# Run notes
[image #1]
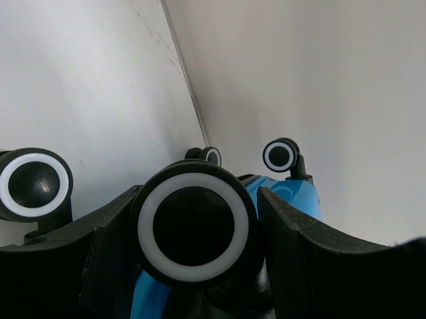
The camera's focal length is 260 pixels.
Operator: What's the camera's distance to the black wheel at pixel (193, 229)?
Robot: 105 millimeters
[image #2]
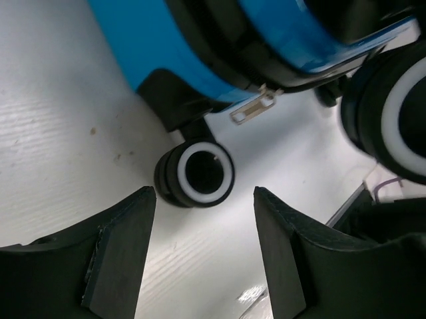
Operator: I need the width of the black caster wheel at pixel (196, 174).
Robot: 68 millimeters
